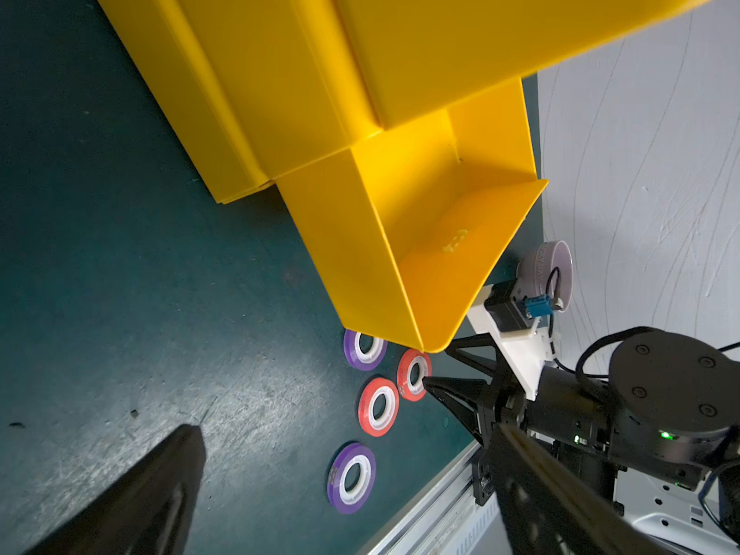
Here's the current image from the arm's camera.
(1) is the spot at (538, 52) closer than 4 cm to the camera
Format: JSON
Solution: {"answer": false}
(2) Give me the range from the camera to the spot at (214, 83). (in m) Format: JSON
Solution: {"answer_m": 0.133}
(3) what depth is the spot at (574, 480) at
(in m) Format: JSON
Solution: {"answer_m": 0.073}
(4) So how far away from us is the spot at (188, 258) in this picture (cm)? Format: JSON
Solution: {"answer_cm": 19.1}
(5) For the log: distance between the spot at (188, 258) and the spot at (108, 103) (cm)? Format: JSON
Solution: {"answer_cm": 9.0}
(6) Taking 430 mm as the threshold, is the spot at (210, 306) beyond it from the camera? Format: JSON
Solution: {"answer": false}
